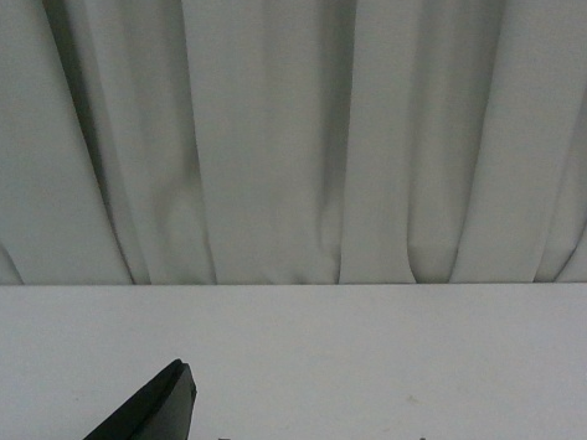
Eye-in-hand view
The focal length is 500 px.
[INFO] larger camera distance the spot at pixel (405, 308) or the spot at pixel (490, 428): the spot at pixel (405, 308)
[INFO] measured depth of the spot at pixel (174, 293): 57.4 cm
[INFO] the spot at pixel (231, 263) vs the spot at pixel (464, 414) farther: the spot at pixel (231, 263)
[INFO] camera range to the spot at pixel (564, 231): 50.5 cm
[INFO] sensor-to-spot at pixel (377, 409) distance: 40.5 cm
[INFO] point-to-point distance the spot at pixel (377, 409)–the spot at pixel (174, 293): 27.8 cm
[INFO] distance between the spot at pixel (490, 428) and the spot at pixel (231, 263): 31.6 cm
